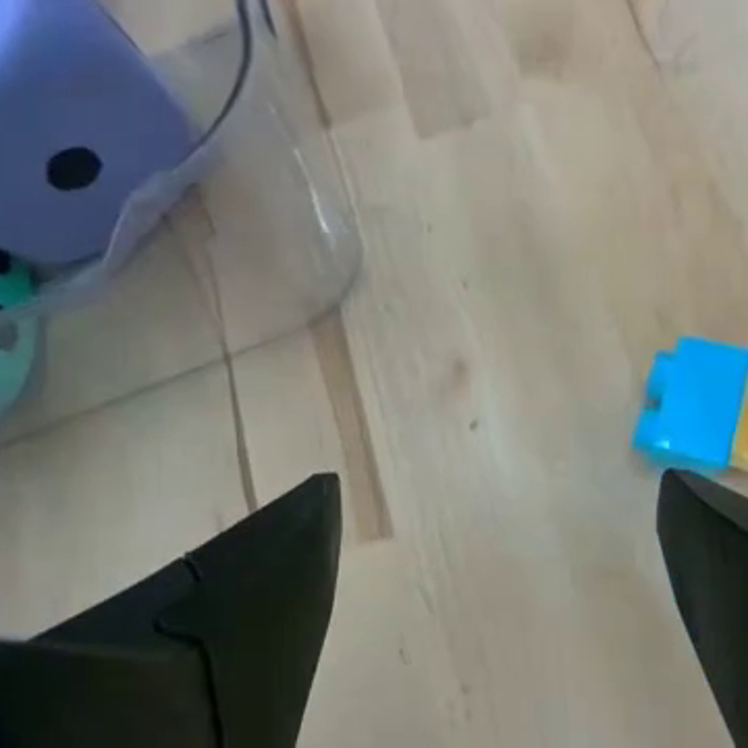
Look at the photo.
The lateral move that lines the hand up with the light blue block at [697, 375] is 2.2 in to the right.
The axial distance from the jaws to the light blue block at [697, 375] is 2.8 in.
